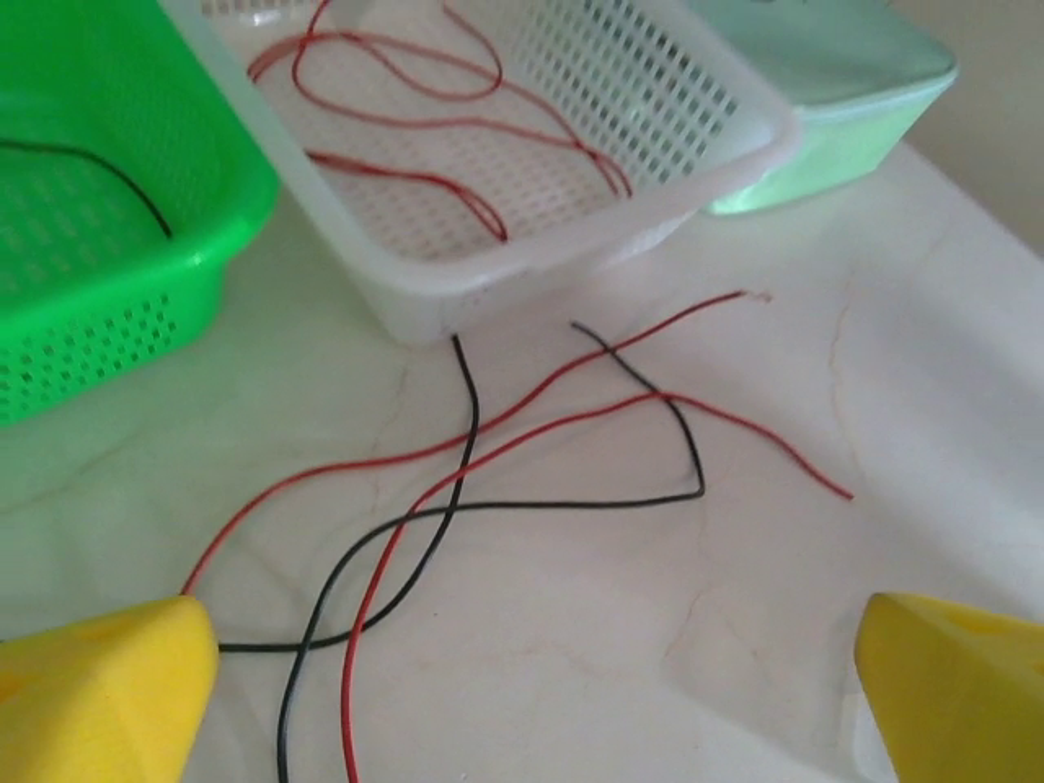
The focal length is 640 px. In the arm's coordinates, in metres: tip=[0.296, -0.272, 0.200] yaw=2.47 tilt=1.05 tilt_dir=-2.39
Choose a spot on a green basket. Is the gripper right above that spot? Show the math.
Green basket: at (103, 292)
Spot straight below the gripper: (416, 742)
Gap right in the image ≈ -0.120 m
Gap up in the image ≈ 0.118 m
Image right, in the arm's axes = (cos(yaw), sin(yaw)) = (cos(2.47), sin(2.47)) = (-0.783, 0.622)
Image up, in the arm's axes = (-sin(yaw), cos(yaw)) = (-0.622, -0.783)
Move = gap right × image right + gap up × image up = -0.120 × (-0.783, 0.622) + 0.118 × (-0.622, -0.783) = (0.021, -0.167) m
Goal = tip + move = (0.296, -0.272) + (0.021, -0.167) = (0.317, -0.439) m
Length of the move = √(0.021² + (-0.167)²) = 0.168 m
Lined up (within 0.02 m)? 0.168 ≥ 0.02, so no
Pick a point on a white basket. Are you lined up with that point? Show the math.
White basket: at (637, 72)
Spot straight below the gripper: (416, 742)
Gap right in the image ≈ 0.095 m
Gap up in the image ≈ 0.362 m
Image right, in the arm's axes = (cos(yaw), sin(yaw)) = (cos(2.47), sin(2.47)) = (-0.783, 0.622)
Image up, in the arm's axes = (-sin(yaw), cos(yaw)) = (-0.622, -0.783)
Move = gap right × image right + gap up × image up = 0.095 × (-0.783, 0.622) + 0.362 × (-0.622, -0.783) = (-0.300, -0.224) m
Goal = tip + move = (0.296, -0.272) + (-0.300, -0.224) = (-0.004, -0.496) m
Length of the move = √((-0.300)² + (-0.224)²) = 0.374 m
Lined up (within 0.02 m)? 0.374 ≥ 0.02, so no
